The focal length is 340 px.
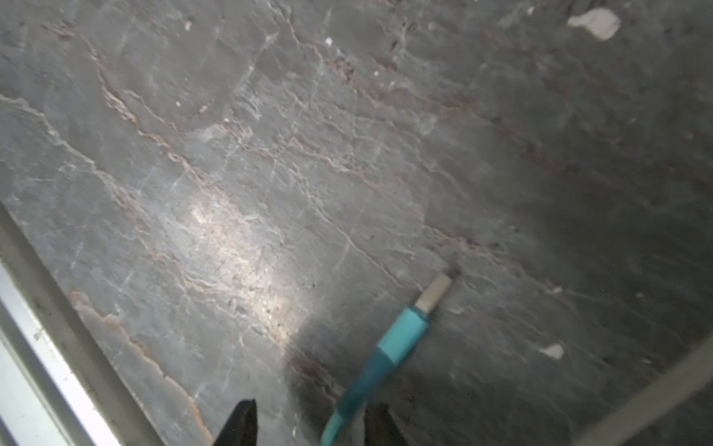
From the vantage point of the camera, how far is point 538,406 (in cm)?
11.0

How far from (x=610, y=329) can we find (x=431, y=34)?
0.318 feet

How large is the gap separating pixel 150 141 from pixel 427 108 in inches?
3.82

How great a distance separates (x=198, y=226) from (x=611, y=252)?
0.423 feet

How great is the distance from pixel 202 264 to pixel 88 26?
0.096 m

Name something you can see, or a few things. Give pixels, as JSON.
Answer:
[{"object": "teal cable", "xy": [397, 337]}]

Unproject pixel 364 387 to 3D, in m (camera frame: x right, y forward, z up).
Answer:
(0.002, 0.113, -0.050)

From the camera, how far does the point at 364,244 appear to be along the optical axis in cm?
11.3

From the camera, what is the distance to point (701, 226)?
107mm

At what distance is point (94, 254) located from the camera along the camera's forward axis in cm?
11.9

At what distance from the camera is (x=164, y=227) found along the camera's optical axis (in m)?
0.117

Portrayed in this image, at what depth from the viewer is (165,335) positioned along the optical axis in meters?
0.117

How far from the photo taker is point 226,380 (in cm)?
11.6

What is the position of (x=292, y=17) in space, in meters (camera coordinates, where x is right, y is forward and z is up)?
(-0.022, 0.113, 0.064)

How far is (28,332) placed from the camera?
121 millimetres
